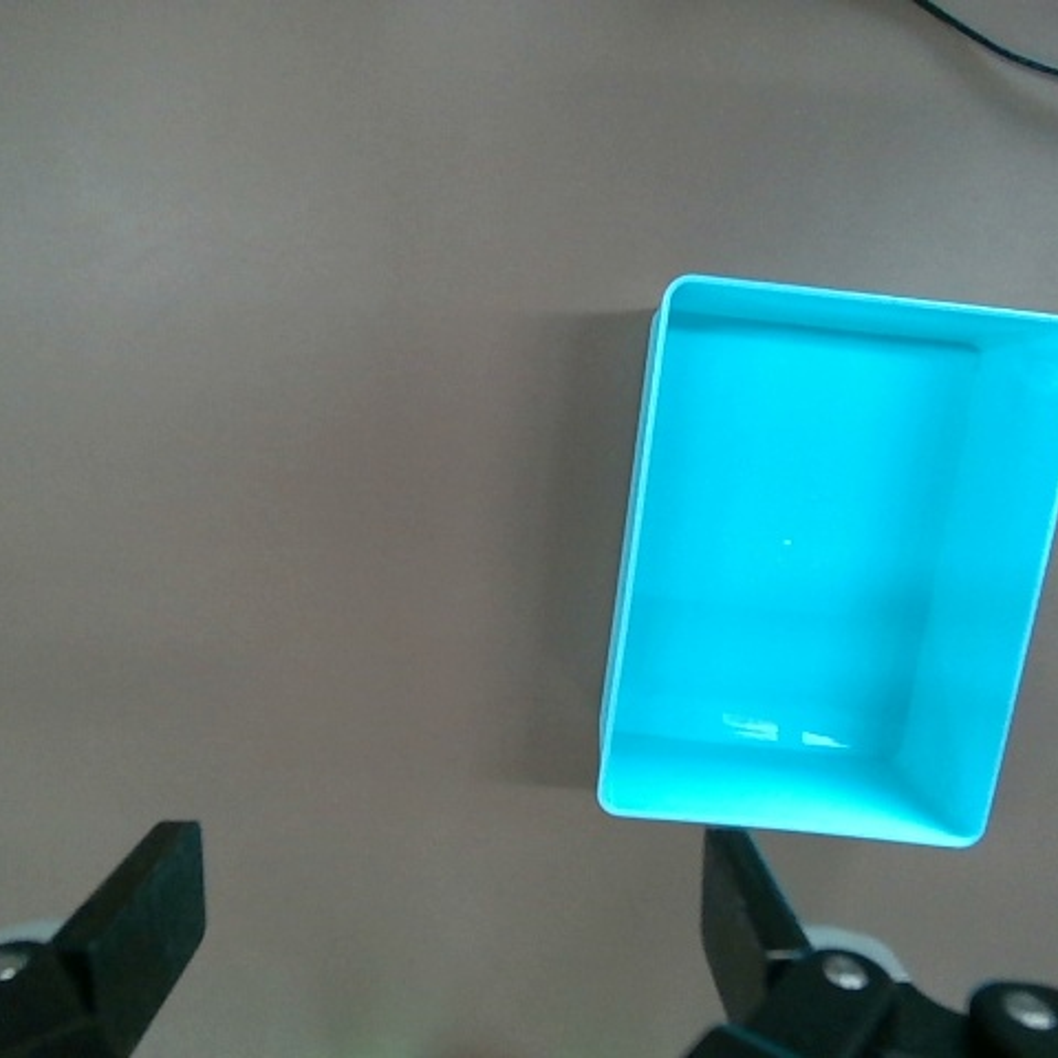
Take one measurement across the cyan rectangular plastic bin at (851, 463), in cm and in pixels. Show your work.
True span ~ 31.7 cm
Edge pixels: (809, 830), (878, 297)
Span in pixels = sqrt((878 - 809)**2 + (830 - 297)**2) = 537 px
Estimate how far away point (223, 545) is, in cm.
59.0
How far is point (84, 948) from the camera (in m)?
0.11
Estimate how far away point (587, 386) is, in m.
0.57
